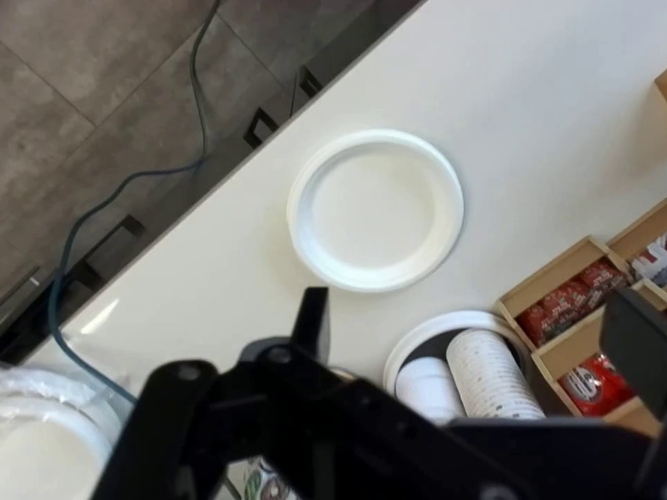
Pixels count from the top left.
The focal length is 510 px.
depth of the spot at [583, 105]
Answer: 606 millimeters
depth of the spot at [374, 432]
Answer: 84 millimeters
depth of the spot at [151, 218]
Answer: 1464 millimeters
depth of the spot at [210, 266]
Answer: 675 millimeters
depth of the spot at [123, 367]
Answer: 737 millimeters
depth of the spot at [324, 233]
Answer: 657 millimeters
